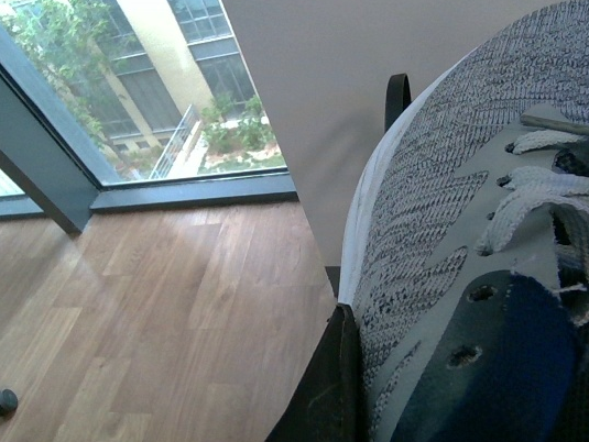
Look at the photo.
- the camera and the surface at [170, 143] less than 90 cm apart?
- no
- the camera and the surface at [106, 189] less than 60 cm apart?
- no
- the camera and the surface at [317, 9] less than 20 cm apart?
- no
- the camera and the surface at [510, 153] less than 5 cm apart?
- no
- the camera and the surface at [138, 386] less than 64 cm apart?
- no
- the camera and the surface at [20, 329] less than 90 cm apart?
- no
